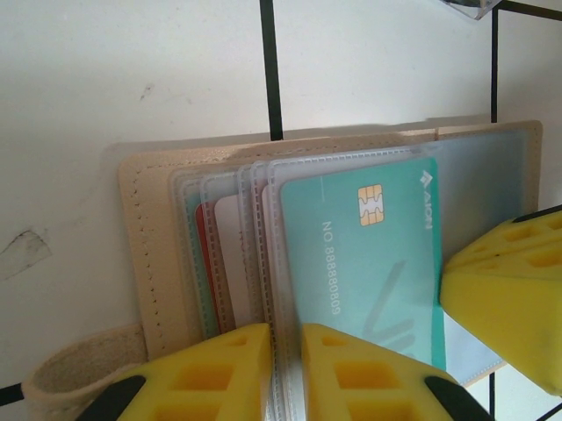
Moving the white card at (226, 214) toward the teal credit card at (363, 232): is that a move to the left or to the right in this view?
Right
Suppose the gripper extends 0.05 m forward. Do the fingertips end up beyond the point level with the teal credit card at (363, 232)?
Yes
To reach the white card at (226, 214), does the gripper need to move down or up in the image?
Up
